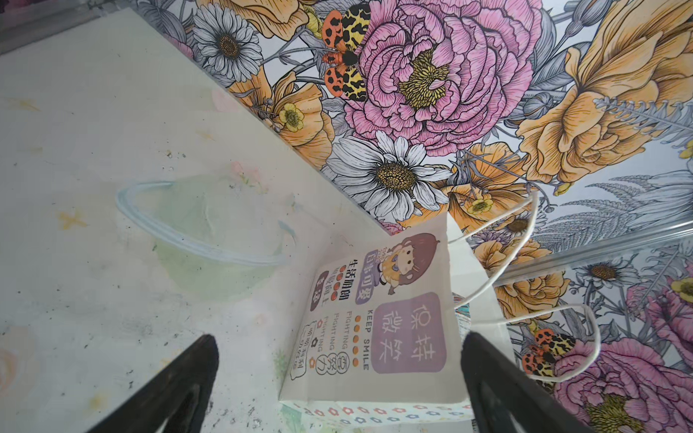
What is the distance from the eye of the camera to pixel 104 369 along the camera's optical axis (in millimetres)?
242

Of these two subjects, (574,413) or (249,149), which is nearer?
(249,149)

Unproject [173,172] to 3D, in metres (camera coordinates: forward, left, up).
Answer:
(0.355, 0.248, 0.060)

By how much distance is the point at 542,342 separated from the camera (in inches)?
30.04

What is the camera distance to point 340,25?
1.384ft

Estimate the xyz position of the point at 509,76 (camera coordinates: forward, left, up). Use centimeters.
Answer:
(45.3, -29.5, 23.8)

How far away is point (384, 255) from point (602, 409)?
724 mm

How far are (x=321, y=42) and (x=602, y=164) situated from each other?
65.3 cm

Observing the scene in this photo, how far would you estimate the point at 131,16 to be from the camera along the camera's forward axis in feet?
1.305

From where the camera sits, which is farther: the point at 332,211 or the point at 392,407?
the point at 332,211

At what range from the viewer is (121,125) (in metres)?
0.329

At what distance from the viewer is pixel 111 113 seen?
1.069 feet

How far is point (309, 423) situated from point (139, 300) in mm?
274

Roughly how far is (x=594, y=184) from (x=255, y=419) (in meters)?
0.822

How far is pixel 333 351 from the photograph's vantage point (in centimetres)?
32.3

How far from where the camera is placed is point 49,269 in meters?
0.240

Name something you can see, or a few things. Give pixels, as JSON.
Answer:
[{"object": "clear bowl", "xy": [232, 256]}]

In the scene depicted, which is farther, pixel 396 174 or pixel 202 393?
pixel 396 174
